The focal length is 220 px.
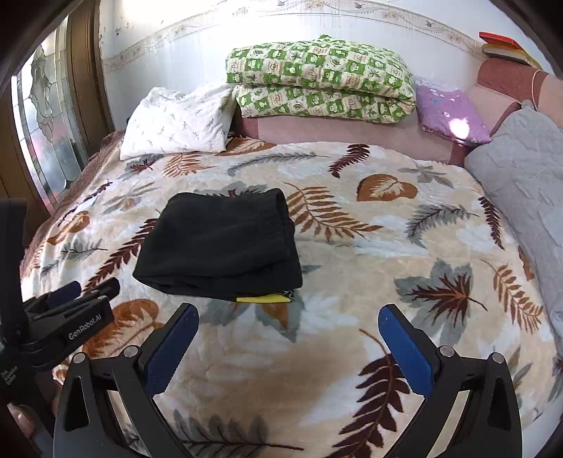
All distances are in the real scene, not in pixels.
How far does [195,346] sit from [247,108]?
56.9 cm

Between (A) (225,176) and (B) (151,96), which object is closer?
(A) (225,176)

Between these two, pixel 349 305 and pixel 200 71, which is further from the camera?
pixel 200 71

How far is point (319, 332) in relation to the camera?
206 millimetres

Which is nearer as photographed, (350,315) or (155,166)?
(350,315)

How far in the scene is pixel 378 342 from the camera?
0.19 metres

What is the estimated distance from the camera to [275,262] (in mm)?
212

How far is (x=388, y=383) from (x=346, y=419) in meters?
0.05

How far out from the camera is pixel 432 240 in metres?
0.30

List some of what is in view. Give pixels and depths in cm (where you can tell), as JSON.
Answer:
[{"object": "leaf-patterned blanket", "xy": [369, 247], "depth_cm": 28.9}, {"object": "black pants", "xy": [222, 243], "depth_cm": 23.2}, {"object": "white pillow", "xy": [176, 123], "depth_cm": 48.4}, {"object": "yellow strip", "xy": [262, 299], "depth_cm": 23.2}, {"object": "folded green checked quilt", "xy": [317, 85], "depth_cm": 40.6}, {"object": "grey quilted cover", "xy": [521, 176]}]

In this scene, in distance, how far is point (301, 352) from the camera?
0.19 metres

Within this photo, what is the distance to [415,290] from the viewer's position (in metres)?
0.24

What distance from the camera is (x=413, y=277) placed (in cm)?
24.9

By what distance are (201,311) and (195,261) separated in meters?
0.06

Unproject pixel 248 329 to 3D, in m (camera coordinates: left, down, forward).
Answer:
(0.039, 0.089, 0.207)

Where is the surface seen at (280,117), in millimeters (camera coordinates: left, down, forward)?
(20, -359, 545)

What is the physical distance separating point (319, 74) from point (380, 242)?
1.290 ft

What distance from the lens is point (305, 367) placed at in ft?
0.58
